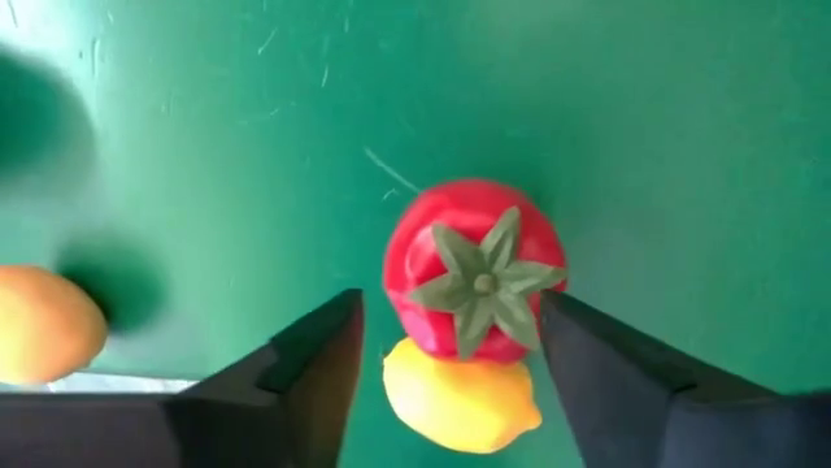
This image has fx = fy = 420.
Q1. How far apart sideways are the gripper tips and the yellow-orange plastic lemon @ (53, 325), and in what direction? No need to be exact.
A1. left: 20 cm

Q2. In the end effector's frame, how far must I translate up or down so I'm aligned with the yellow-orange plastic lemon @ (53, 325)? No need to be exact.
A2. down: 6 cm

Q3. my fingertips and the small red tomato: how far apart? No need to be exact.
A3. about 2 cm

